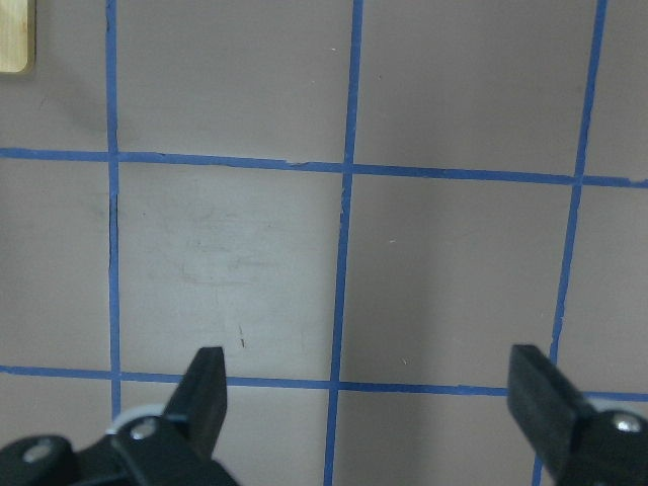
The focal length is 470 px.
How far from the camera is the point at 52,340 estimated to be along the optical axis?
1.667 feet

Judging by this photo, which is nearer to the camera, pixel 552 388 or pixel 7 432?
pixel 552 388

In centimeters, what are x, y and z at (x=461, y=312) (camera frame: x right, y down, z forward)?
(13.9, 7.7, 51.0)

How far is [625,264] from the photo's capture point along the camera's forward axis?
1.656ft

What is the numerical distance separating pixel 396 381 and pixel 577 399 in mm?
428

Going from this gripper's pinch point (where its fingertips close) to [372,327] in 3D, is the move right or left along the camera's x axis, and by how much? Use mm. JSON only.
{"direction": "right", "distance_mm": 31}

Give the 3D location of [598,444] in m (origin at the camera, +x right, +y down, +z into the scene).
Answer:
(0.052, 0.040, 0.092)

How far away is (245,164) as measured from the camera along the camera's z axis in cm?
48.2

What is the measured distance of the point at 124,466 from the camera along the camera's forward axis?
8.9 centimetres

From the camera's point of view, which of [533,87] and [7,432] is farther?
[7,432]

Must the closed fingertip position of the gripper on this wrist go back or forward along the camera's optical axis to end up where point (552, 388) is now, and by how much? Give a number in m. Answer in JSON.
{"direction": "back", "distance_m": 0.043}

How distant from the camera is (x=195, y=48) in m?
0.464

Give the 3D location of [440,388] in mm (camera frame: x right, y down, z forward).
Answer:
(120, 163, 524)

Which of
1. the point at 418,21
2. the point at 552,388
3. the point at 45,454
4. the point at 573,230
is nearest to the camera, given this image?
the point at 45,454

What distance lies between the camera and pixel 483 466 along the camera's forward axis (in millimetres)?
540

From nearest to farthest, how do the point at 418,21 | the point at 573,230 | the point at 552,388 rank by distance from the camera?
the point at 552,388 < the point at 418,21 < the point at 573,230

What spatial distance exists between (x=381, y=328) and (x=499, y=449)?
0.652 feet

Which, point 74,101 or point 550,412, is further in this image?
point 74,101

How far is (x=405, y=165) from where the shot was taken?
485 millimetres

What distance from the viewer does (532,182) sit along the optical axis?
0.489 m

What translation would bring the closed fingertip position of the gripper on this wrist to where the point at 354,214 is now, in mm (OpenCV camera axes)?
(12, -67, 333)

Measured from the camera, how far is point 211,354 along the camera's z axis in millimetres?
136

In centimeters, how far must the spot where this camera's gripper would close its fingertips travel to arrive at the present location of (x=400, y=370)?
38.0

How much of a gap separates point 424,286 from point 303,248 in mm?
135

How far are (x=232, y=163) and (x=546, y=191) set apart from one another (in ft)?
1.066

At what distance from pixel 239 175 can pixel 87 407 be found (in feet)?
1.010

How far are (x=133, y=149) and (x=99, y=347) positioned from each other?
0.709 ft
